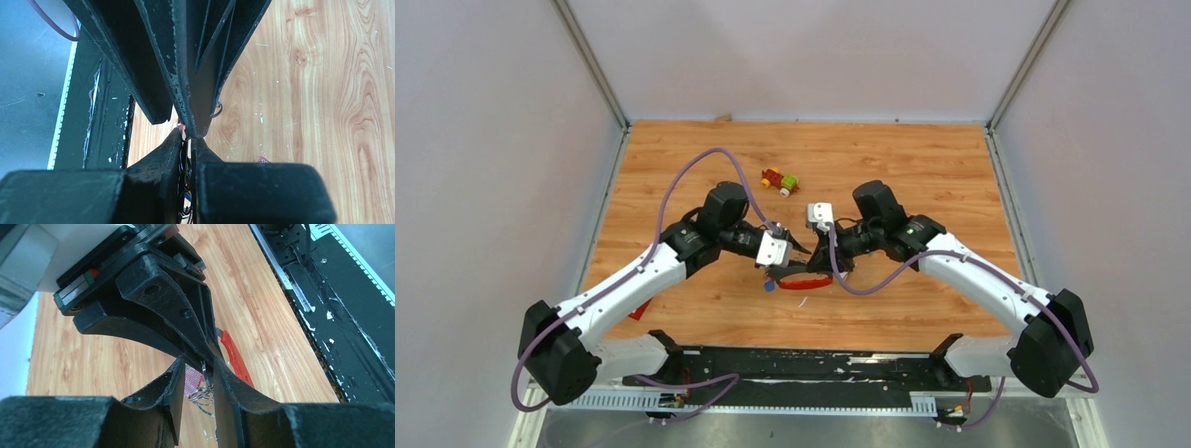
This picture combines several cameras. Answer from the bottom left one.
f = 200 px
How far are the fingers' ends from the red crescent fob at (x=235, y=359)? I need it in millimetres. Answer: 81 millimetres
